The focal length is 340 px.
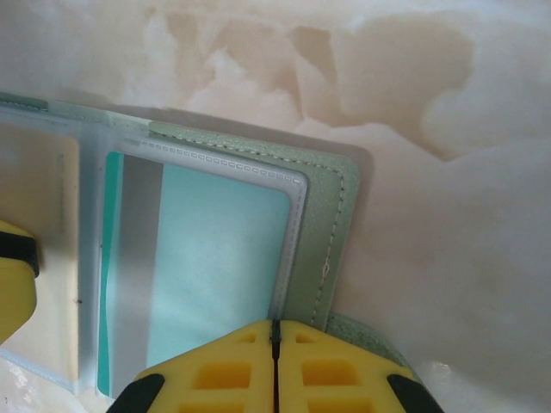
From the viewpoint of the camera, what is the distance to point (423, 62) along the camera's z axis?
72 mm

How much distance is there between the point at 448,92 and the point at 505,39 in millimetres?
13

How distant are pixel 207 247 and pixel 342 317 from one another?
0.042m

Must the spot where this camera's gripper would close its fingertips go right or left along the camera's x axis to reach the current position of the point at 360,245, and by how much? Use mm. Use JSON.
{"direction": "right", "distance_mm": 21}

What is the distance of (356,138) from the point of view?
0.080 metres

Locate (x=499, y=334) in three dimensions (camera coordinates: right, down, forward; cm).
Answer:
(5.3, 2.9, 7.9)

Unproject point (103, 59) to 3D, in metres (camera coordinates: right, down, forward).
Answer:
(-0.051, -0.045, 0.100)

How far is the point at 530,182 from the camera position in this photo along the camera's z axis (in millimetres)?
70

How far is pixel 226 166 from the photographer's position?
0.295ft

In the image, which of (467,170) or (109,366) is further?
(109,366)

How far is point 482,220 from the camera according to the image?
0.246 ft

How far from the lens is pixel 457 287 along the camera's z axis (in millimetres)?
80

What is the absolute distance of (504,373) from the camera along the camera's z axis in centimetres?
8.0

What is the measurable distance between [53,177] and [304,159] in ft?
0.277

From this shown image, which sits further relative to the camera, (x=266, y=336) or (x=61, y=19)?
(x=61, y=19)

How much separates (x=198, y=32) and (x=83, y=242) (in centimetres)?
7.5

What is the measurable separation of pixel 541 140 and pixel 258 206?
0.063 metres

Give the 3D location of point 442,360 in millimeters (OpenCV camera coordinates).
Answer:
(42, 38, 85)

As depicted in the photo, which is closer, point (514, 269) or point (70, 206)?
point (514, 269)

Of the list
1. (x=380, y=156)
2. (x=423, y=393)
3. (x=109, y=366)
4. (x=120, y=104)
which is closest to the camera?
(x=423, y=393)

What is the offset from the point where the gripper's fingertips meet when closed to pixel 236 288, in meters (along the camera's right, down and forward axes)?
(-0.012, -0.013, 0.003)

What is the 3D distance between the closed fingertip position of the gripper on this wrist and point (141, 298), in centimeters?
4.8

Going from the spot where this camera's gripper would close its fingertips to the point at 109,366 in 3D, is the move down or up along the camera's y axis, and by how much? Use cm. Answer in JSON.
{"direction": "down", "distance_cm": 2.2}

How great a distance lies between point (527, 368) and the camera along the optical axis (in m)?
0.078

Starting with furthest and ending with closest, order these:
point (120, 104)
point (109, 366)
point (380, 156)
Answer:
point (109, 366) > point (120, 104) > point (380, 156)

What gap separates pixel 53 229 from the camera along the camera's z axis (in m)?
0.114

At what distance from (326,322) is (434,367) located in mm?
29
